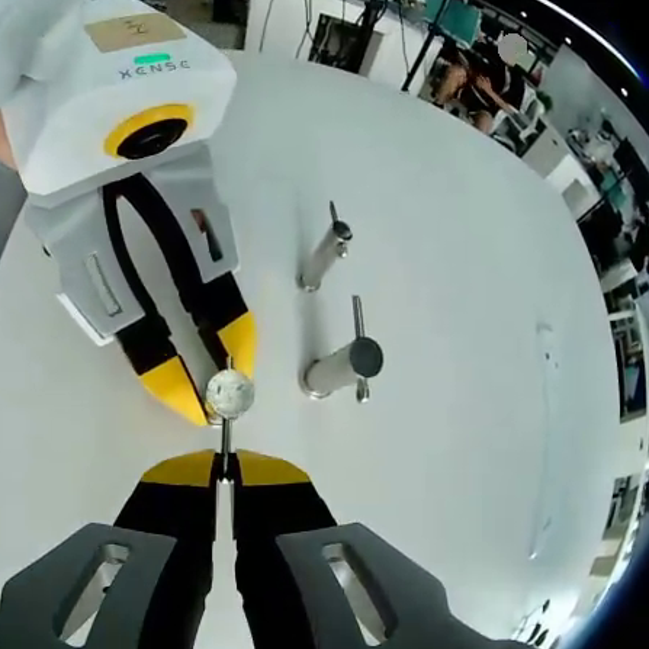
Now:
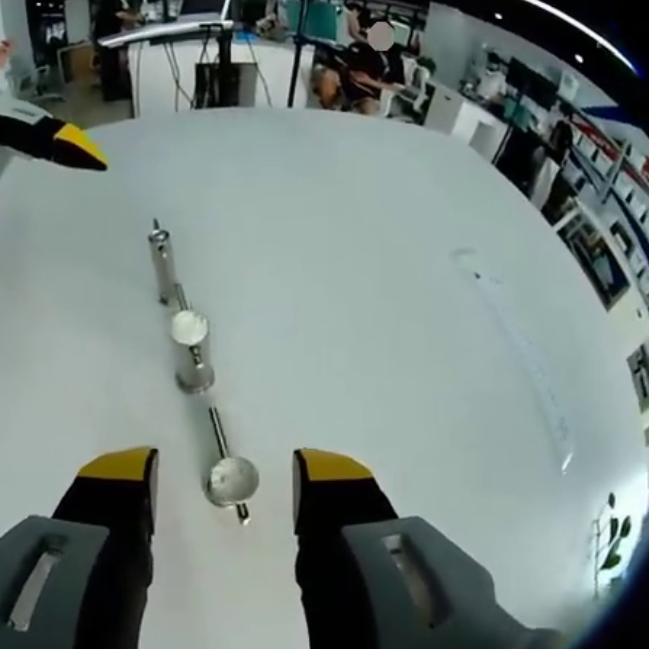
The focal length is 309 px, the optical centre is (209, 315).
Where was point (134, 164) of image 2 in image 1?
[273, 107]
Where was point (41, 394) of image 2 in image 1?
hidden
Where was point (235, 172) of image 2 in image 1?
[380, 157]
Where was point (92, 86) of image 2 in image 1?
[202, 4]
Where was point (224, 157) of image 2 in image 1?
[368, 135]
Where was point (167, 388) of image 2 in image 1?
[285, 386]
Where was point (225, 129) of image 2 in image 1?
[368, 103]
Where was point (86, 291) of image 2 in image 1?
hidden
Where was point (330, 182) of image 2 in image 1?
[460, 206]
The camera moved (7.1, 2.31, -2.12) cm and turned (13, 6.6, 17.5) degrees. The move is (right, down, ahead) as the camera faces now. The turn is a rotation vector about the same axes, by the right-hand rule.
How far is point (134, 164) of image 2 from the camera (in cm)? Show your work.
Same point in image 1: (273, 107)
Lens distortion: too large to triangulate
Depth: about 35.9 cm
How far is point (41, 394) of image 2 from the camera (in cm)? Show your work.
Same point in image 1: hidden, so can't triangulate
Depth: about 19.0 cm
